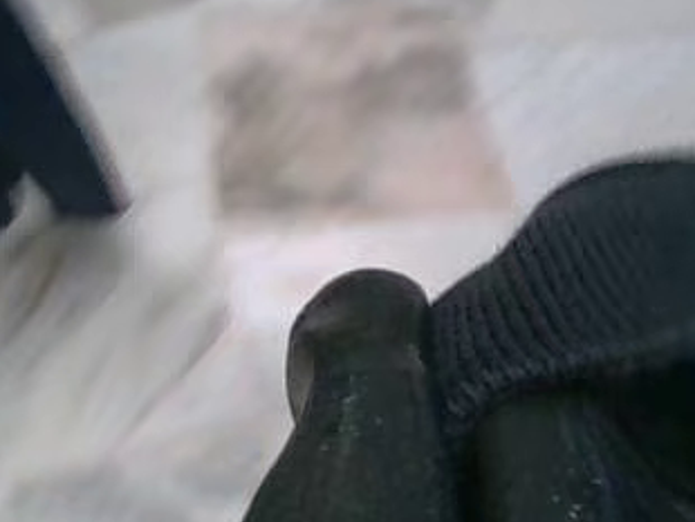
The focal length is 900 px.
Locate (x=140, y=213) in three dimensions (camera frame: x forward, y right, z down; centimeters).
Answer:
(97.3, -22.3, -5.0)

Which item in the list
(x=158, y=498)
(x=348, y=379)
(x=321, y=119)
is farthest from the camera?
(x=321, y=119)

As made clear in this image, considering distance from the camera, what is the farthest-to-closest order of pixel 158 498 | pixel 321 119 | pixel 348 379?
1. pixel 321 119
2. pixel 158 498
3. pixel 348 379

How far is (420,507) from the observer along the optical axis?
0.062 m

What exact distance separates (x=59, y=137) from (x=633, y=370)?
774mm

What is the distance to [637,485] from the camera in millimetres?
63

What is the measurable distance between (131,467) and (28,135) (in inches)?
12.11

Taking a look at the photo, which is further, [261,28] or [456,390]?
[261,28]

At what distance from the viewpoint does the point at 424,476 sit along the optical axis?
6.4cm

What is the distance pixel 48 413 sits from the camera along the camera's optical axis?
0.865 m

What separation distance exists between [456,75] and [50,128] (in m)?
0.428

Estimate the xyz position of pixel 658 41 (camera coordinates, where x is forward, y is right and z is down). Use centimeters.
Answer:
(92.6, 32.2, -22.7)

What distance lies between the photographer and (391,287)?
9.1cm

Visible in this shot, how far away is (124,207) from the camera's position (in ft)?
3.220

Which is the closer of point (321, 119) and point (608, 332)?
point (608, 332)

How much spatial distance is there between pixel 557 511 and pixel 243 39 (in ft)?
3.521

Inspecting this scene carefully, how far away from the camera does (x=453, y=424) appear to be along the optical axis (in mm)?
71

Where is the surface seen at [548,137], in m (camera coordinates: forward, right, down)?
(0.896, 0.201, -0.122)

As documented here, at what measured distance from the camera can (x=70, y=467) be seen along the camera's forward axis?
83.0 centimetres

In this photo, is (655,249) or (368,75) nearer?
(655,249)

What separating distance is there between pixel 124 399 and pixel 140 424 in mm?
32

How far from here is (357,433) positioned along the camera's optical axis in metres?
0.065
